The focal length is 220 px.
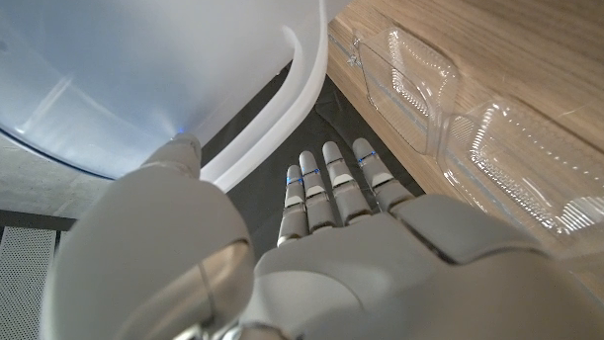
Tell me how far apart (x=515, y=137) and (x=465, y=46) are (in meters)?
0.088

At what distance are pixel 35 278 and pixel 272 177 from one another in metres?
1.208

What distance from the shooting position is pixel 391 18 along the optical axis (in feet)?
0.898

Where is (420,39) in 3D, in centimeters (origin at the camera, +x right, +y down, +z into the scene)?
(12.9, -13.2, 24.9)

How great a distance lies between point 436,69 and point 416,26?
48mm

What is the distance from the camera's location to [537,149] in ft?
0.644

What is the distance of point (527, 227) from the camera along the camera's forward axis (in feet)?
0.895

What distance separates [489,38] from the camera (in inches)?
6.97

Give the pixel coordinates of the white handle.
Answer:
(308, 83)

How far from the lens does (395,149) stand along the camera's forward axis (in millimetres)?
584

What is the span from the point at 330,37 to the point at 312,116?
30.3 centimetres

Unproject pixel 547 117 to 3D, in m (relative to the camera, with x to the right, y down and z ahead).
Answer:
(0.182, -0.036, 0.174)

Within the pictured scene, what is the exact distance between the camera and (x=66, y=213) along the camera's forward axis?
3.806 feet

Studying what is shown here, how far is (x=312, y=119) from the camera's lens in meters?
0.800

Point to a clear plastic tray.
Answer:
(411, 83)

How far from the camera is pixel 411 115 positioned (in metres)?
0.360

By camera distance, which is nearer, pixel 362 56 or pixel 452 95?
pixel 452 95

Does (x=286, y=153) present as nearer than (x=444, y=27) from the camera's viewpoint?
No

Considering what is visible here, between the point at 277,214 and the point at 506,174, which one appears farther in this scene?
the point at 277,214
